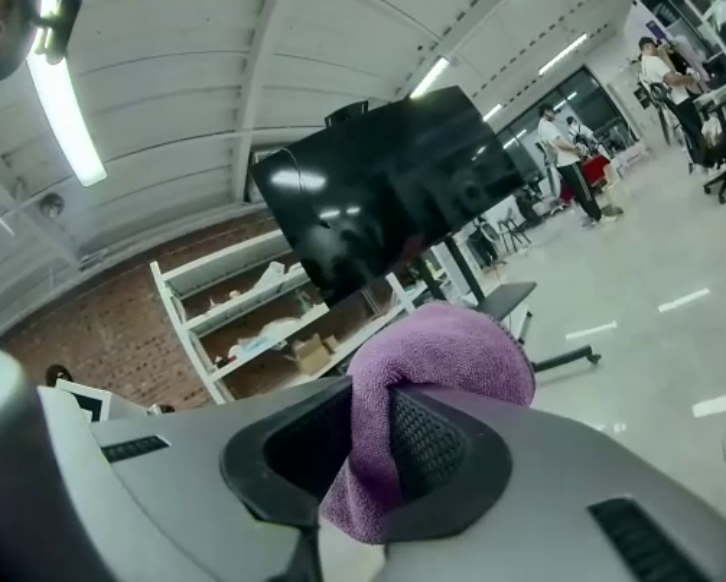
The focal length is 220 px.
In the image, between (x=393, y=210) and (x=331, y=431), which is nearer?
(x=331, y=431)

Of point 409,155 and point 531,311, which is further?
point 531,311

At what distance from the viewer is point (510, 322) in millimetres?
1460

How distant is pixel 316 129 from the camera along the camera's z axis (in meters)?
2.21

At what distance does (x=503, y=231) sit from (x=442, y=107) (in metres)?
3.96

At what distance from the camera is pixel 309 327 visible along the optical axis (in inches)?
101.54

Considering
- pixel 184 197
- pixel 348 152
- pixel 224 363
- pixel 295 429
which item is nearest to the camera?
pixel 295 429

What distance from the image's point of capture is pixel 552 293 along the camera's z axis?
1.68 meters

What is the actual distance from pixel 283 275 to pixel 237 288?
67.0cm

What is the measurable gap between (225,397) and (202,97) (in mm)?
2710

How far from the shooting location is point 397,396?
90 mm

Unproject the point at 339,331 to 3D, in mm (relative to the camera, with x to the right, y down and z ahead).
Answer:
(-292, 512, 2755)

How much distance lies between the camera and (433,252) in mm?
3108

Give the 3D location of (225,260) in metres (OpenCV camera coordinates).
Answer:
(-1.267, -0.259, 1.836)

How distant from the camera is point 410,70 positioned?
6.214ft

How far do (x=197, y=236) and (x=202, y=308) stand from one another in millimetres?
894

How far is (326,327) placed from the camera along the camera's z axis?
2682 mm

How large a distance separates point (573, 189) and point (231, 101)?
4215 millimetres

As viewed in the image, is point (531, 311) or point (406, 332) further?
point (531, 311)

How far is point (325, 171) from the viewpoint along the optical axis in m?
0.86

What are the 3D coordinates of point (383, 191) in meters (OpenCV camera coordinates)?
(0.086, -0.436, 0.894)

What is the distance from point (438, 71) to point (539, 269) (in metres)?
2.66

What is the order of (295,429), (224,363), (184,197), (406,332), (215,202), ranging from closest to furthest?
(295,429) < (406,332) < (224,363) < (184,197) < (215,202)
